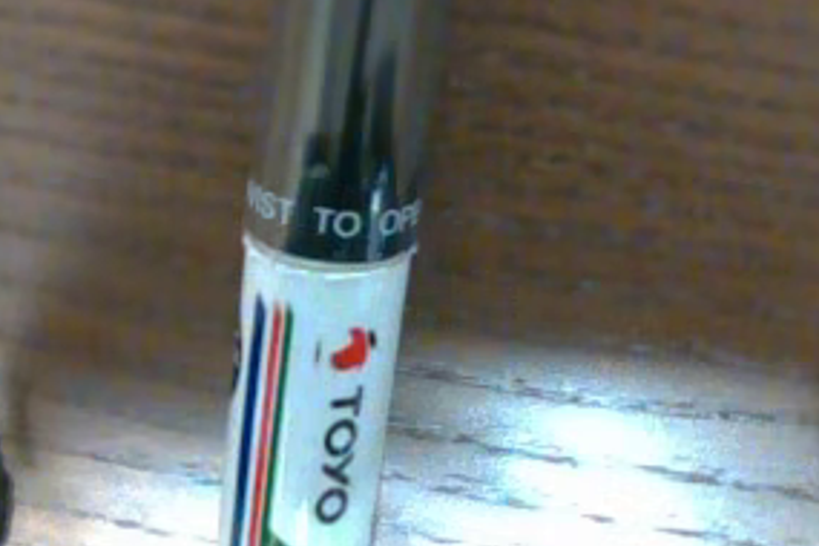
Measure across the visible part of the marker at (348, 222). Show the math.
Actual size ≈ 1.4 cm
Edge pixels: (248, 209), (416, 232)
Apparent size = √((416 - 248)² + (232 - 209)²) = 170 px
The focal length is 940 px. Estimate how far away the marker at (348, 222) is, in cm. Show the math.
Distance = focal length × actual size / apparent size = 940 × 1.4 / 170 = 7.7 cm
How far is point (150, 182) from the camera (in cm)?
9.2
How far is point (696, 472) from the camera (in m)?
0.098
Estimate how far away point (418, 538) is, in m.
0.102
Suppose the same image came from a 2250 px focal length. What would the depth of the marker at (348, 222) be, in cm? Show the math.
Distance = focal length × actual size / apparent size = 2250 × 1.4 / 170 = 18.5 cm
